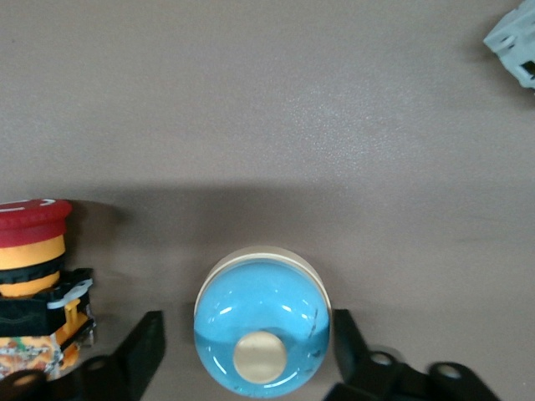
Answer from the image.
Q1. In this picture, how far from the camera is the red-and-yellow emergency-stop button at (33, 276)? Use inches. Number only.
A1. 5.2

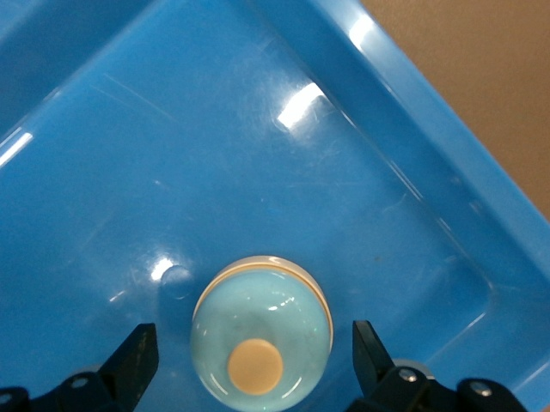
Q2. In this picture, how far from the camera is the blue bell? Use inches. Number only.
A2. 5.2

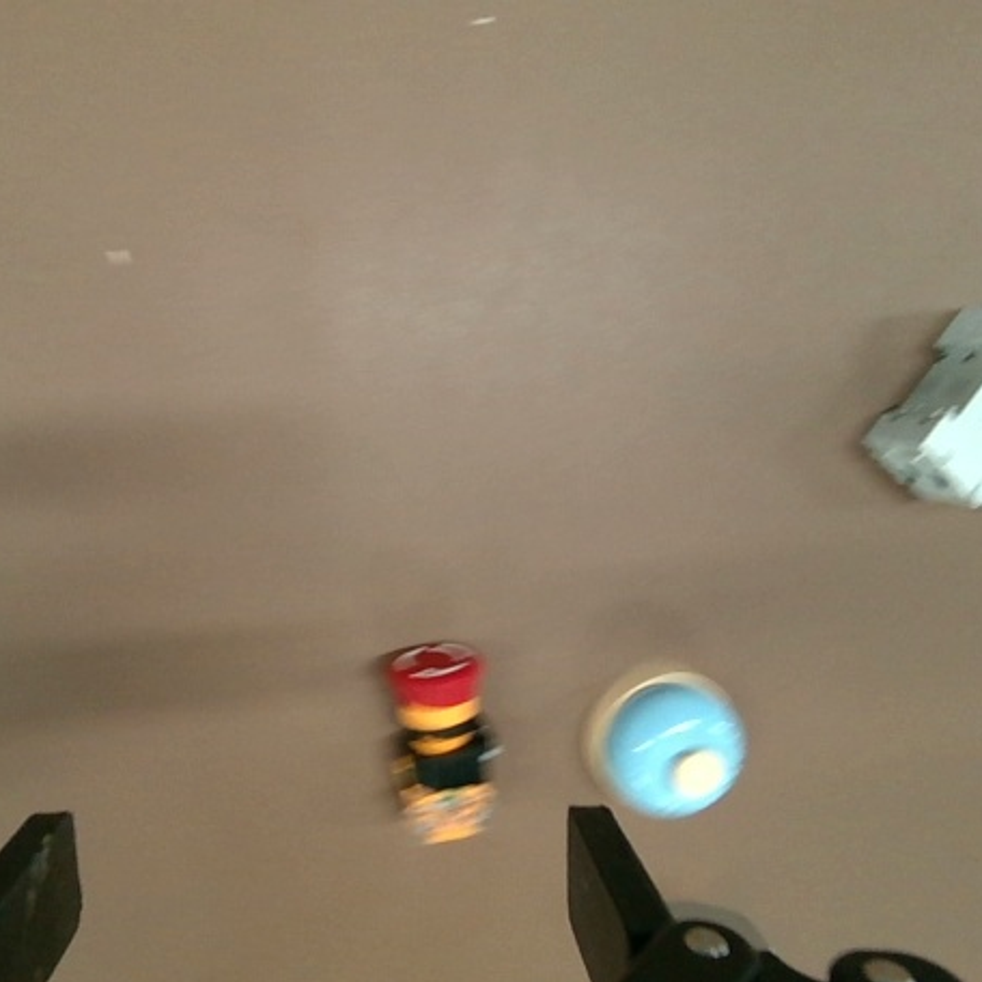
Q3. In this picture, how far from the camera is the red-and-yellow push button at (440, 772)? Use inches. Number only.
A3. 13.5

